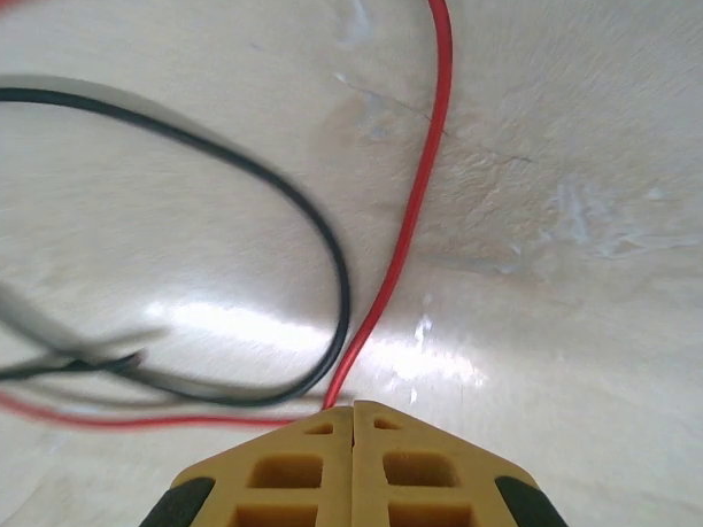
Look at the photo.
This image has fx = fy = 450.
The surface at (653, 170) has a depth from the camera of 10.6 cm.
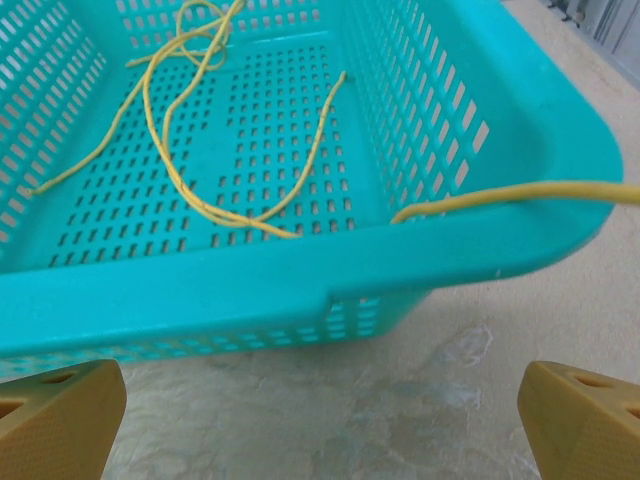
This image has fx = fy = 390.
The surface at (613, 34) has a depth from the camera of 34.9 cm.
